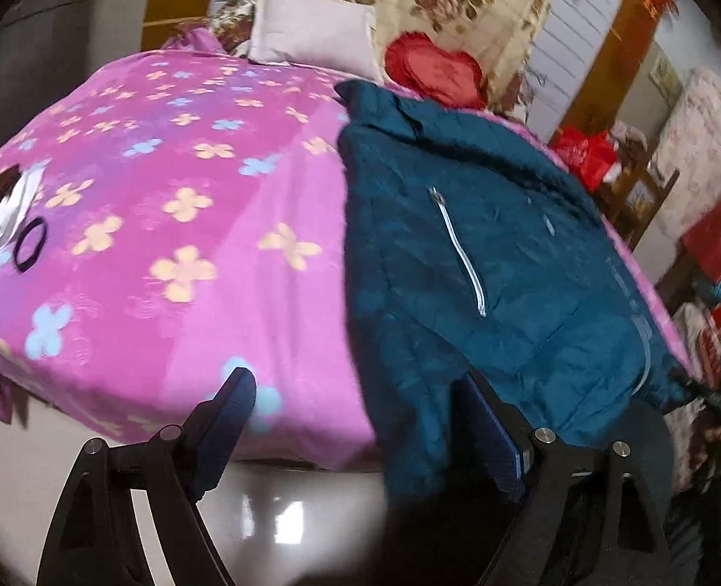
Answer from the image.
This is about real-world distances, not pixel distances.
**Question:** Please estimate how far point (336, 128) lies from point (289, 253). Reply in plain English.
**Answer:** The real-world distance between point (336, 128) and point (289, 253) is approximately 0.257 m.

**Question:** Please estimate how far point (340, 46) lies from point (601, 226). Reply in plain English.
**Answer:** The real-world distance between point (340, 46) and point (601, 226) is approximately 0.819 m.

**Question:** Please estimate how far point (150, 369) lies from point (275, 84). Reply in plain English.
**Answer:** The real-world distance between point (150, 369) and point (275, 84) is approximately 0.548 m.

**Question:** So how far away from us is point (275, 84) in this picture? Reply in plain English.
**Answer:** Relative to the camera, point (275, 84) sits at a depth of 0.448 m.

